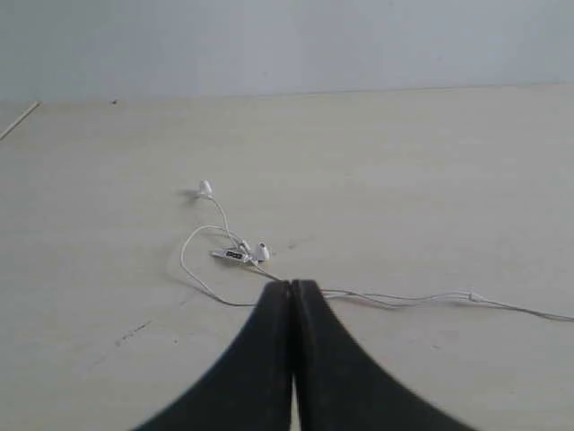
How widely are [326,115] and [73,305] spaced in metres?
0.40

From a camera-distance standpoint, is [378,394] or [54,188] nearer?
[378,394]

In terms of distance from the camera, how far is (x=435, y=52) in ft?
2.10

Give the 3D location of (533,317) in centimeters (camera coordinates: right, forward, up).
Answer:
(18.2, 32.7, -9.0)

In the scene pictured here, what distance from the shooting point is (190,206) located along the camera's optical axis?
1.491 ft

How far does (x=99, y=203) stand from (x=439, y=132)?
411 millimetres

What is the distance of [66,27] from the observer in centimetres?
61.9

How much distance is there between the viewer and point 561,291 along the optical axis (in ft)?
1.13

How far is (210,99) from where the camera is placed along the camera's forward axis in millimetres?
676

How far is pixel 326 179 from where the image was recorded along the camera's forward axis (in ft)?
1.59

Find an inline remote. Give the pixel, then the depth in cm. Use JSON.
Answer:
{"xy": [233, 255], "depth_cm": 39.0}

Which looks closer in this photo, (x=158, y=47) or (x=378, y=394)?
(x=378, y=394)

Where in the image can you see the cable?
(395, 298)

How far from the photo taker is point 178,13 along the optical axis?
1.990 feet

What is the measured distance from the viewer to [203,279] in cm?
37.1

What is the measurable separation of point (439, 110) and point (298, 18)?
23.3cm

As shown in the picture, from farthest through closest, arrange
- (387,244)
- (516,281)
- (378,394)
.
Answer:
(387,244) > (516,281) > (378,394)

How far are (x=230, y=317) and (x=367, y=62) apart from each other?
1.482 ft

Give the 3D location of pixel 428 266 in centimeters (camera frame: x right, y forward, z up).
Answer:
(12.0, 37.3, -6.0)
